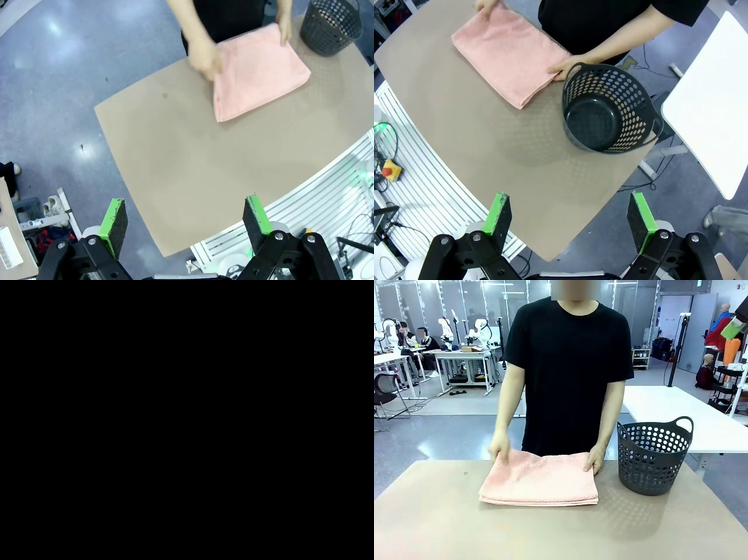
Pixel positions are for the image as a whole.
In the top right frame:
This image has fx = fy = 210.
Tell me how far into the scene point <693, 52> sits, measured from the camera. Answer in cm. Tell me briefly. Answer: I'd estimate 191.0cm.
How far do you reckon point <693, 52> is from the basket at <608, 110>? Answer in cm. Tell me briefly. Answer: The distance is about 200.6cm.
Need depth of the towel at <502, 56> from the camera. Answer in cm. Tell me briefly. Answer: Roughly 70.1cm from the viewpoint.
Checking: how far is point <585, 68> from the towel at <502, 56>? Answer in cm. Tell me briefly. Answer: About 34.2cm, straight-line.
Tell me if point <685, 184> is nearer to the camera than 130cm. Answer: no
